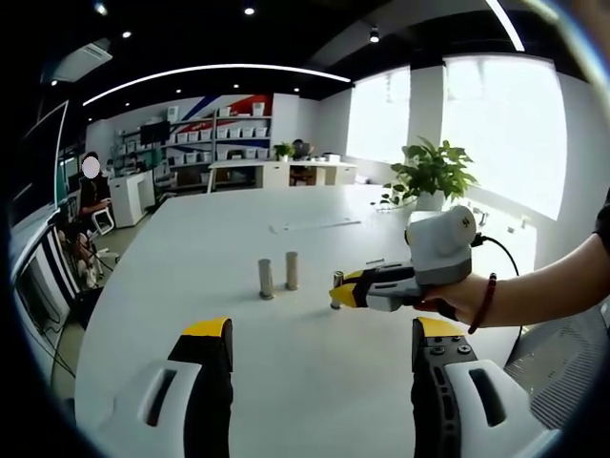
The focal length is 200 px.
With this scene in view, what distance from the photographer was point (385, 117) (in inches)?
123.47

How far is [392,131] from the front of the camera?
10.062 ft

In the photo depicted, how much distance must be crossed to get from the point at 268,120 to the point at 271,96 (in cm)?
76.4

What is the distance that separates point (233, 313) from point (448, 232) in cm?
29.5

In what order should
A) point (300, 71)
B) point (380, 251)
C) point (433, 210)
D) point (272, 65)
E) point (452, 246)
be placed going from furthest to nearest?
1. point (300, 71)
2. point (272, 65)
3. point (433, 210)
4. point (380, 251)
5. point (452, 246)

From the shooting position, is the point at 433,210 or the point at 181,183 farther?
the point at 181,183

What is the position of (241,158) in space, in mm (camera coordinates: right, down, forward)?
(-1933, -1857, 4611)

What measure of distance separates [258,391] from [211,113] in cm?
572.4

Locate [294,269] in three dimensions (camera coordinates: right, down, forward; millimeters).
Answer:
(-37, 60, 319)

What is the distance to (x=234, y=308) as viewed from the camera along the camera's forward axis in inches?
10.78

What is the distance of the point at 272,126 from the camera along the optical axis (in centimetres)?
468.5

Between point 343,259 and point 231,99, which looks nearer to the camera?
point 343,259

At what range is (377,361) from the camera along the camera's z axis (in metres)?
0.21

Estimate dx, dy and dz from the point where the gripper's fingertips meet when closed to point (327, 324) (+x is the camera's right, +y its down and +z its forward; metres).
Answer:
(0.010, 0.073, 0.150)

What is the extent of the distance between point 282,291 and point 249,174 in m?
4.67

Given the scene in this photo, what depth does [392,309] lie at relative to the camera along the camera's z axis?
0.677ft

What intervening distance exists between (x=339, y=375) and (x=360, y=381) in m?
0.03

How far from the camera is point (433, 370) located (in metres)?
0.06

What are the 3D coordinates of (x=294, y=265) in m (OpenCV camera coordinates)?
(-0.038, 0.053, 0.315)

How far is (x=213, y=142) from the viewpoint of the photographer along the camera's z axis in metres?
4.09

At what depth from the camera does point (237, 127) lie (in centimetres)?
433.3

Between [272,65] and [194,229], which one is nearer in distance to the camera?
[194,229]

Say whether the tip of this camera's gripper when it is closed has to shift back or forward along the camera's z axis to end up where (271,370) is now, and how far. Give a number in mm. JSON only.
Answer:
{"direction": "forward", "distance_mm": 73}

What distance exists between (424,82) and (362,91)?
1.76 meters

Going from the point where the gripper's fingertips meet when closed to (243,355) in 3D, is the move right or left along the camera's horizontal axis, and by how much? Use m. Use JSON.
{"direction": "left", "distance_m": 0.095}

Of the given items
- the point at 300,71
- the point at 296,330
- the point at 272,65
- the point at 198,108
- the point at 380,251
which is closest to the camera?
the point at 296,330

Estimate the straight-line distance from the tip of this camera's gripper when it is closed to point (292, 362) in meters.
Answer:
0.14
